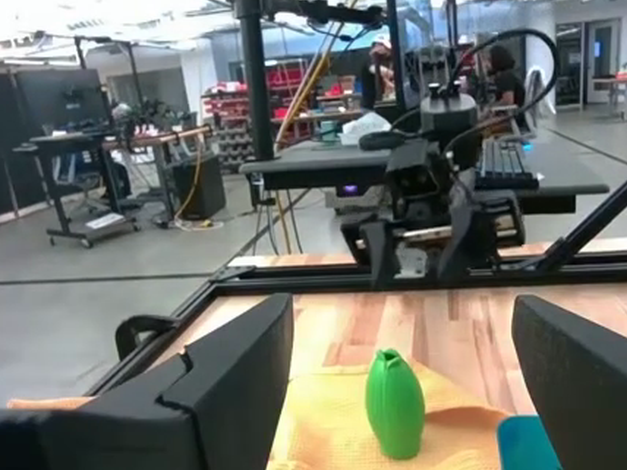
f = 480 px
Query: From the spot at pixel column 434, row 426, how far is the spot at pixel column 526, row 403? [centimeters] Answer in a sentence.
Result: I'd say 9 centimetres.
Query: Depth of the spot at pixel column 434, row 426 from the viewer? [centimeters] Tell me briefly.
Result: 42 centimetres from the camera.
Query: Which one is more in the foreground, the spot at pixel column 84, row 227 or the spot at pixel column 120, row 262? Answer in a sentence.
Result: The spot at pixel column 120, row 262 is nearer the lens.
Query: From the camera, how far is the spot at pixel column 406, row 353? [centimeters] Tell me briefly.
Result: 55 centimetres or so.
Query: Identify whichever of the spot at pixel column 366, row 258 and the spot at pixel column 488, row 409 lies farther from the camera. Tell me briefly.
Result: Looks like the spot at pixel column 366, row 258.
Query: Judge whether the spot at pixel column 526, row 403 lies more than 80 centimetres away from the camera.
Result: no
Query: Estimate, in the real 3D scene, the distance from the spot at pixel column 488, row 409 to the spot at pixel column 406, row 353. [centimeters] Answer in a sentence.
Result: I'd say 15 centimetres.
